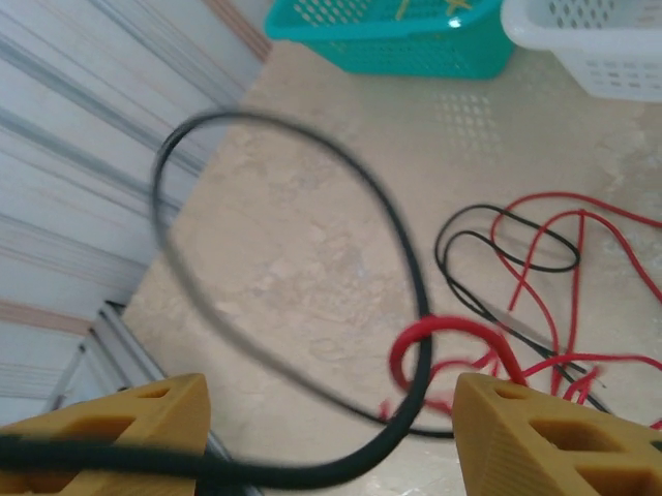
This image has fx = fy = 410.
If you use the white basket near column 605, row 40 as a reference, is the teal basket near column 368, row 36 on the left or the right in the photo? Left.
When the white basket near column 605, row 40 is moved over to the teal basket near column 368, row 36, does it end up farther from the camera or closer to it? Farther.
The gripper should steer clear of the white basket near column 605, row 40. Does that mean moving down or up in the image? Down.
